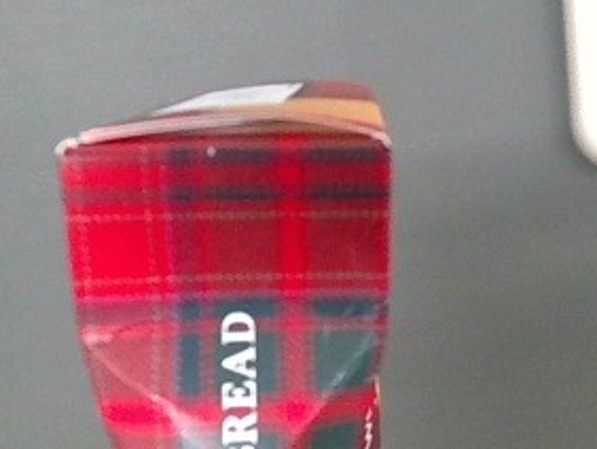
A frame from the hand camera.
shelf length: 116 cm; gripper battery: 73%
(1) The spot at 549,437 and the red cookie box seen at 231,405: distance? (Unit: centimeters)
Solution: The segment joining the spot at 549,437 and the red cookie box seen at 231,405 has a length of 50cm.
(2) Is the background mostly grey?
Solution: Yes, it is.
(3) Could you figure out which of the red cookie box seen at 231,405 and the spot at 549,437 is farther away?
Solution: Of the red cookie box seen at 231,405 and the spot at 549,437, the one sitting further away is the spot at 549,437.
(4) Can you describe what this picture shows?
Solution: A red tartan box with white lettering on its side is in front of a plain grey surface, with part of a pale object at the right edge.
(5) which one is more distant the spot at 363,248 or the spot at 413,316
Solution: Depth comparison of the spot at 363,248 and the spot at 413,316: the farther is the spot at 413,316.
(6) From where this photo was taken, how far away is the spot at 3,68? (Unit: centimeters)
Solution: The photo places the spot at 3,68 at a depth of 49cm.
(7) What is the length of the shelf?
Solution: 116 cm
